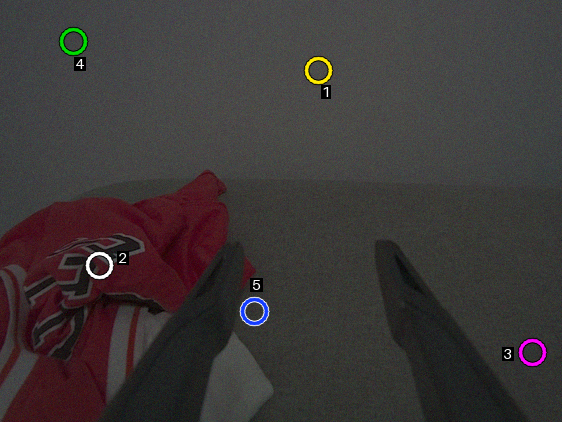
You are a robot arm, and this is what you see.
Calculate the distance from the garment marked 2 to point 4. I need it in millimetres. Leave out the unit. 501
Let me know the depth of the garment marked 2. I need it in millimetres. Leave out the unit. 205
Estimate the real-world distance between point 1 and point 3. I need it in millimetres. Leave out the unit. 463
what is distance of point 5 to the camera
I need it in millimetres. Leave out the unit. 258
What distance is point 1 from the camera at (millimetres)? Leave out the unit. 521
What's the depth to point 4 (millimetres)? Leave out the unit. 538
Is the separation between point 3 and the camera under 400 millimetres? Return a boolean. True
